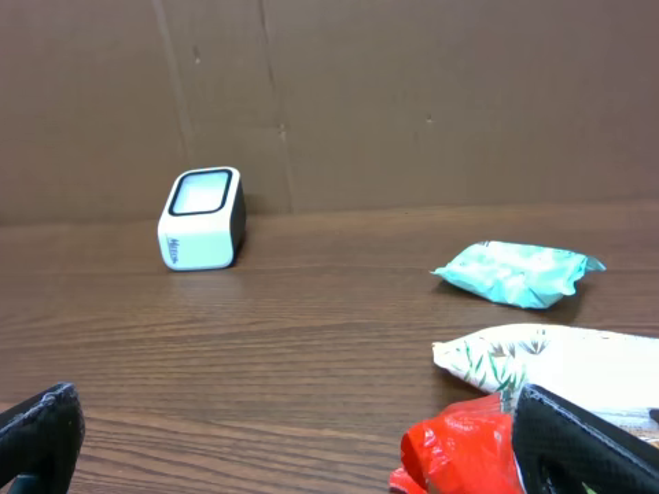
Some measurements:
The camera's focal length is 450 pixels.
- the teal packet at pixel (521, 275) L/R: right
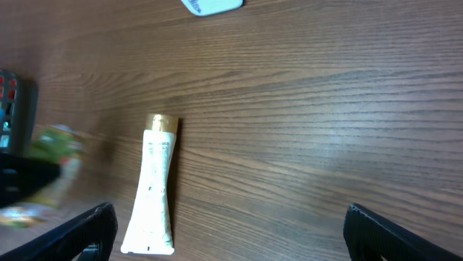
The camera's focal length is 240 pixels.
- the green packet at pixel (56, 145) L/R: left
